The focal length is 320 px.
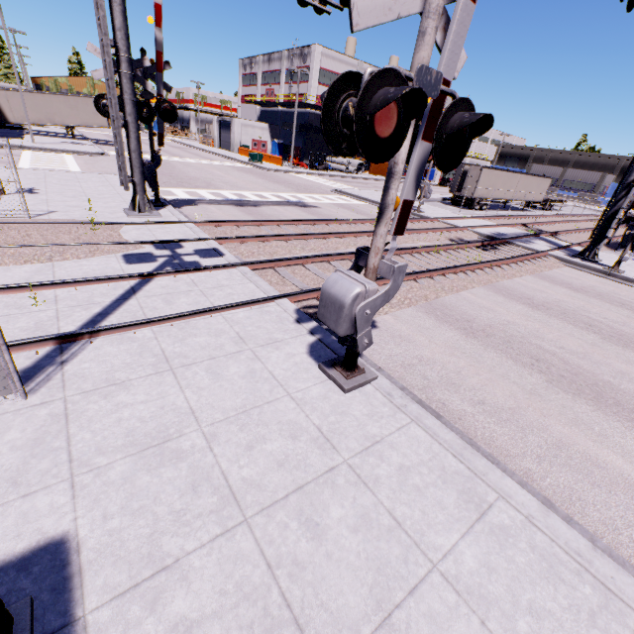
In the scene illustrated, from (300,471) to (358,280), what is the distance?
7.62ft

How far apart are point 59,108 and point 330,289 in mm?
42553

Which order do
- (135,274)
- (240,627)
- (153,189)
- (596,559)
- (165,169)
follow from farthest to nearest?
(165,169)
(153,189)
(135,274)
(596,559)
(240,627)

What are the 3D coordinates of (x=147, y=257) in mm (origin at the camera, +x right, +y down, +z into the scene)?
(-4413, -1557, 8234)

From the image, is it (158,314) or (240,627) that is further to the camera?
(158,314)

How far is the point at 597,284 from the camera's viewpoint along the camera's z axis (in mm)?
13008

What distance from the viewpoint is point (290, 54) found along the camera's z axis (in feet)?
157

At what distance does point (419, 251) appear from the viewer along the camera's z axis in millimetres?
12953

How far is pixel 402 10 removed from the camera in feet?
9.69

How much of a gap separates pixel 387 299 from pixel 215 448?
276cm

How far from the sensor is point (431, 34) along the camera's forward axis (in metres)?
3.04

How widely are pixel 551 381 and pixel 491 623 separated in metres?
5.02

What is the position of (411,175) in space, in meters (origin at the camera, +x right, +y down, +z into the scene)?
(1.15, -1.72, 3.85)

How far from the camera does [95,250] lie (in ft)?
26.3

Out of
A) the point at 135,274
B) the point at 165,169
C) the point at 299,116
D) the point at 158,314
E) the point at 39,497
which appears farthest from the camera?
the point at 299,116

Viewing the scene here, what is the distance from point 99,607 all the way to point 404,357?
17.5 ft

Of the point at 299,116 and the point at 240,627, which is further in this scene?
the point at 299,116

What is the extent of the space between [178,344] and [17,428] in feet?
7.04

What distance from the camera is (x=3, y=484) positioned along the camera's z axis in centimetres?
296

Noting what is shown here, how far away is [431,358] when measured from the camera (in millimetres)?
6391

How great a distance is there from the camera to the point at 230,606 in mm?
2426

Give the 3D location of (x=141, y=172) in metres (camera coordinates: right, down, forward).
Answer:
(-6.11, -5.01, 11.02)

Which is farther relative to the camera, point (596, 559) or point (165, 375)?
point (165, 375)
